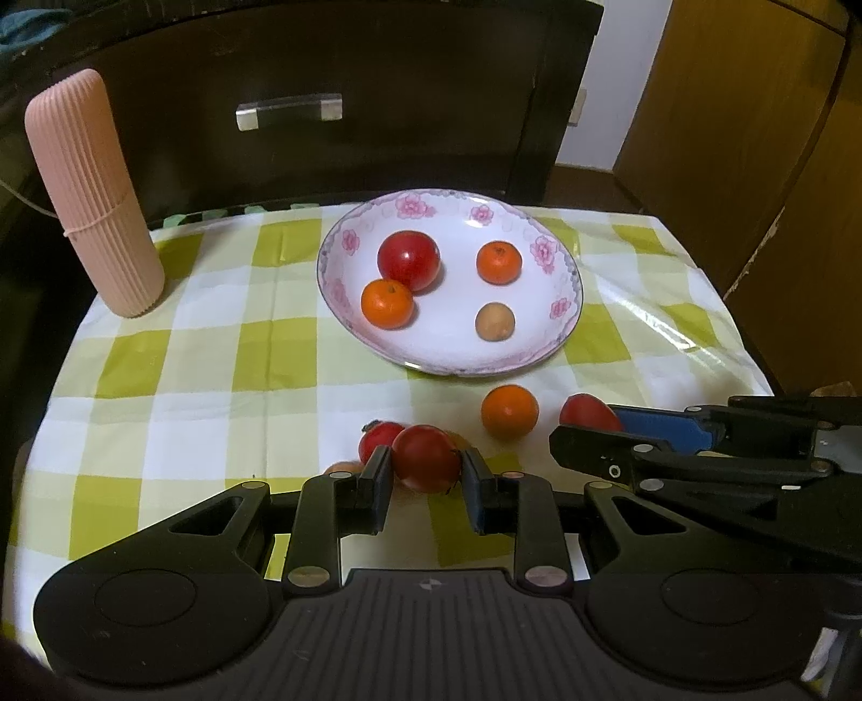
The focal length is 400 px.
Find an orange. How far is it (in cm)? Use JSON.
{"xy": [510, 410], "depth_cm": 21.6}
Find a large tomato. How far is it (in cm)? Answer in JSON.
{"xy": [408, 256], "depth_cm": 25.8}
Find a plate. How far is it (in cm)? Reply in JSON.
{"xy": [441, 342], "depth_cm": 26.3}
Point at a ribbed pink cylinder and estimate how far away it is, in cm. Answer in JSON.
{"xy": [94, 232], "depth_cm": 18.4}
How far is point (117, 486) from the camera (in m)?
0.181
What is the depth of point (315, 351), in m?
0.256
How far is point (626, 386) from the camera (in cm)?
26.3
